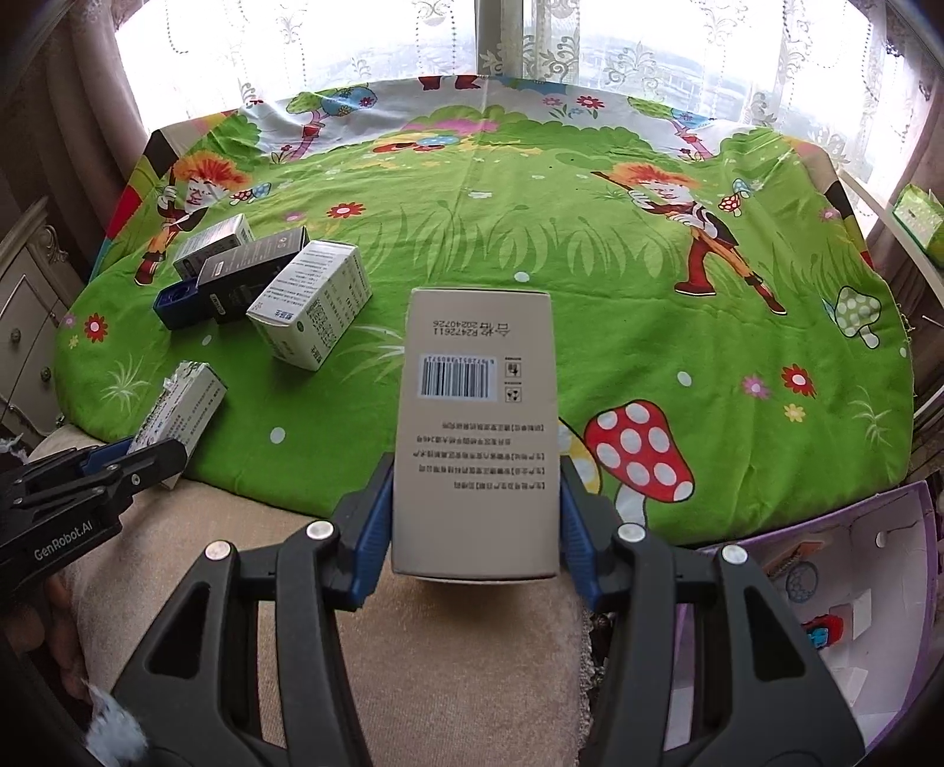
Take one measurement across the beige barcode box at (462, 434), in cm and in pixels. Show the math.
Actual size ≈ 4.7 cm
Edges: (396, 434), (558, 436)
Size in the image = √((558 − 396)² + (436 − 434)²) = 162 px
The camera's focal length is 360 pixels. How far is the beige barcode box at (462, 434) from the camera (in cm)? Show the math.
Depth = focal length × actual size / size in the image = 360 × 4.7 / 162 = 10.4 cm
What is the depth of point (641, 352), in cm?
19.7
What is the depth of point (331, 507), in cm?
15.0
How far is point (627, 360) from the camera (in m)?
0.20
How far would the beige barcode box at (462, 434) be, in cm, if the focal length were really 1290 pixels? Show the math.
Depth = focal length × actual size / size in the image = 1290 × 4.7 / 162 = 37.4 cm
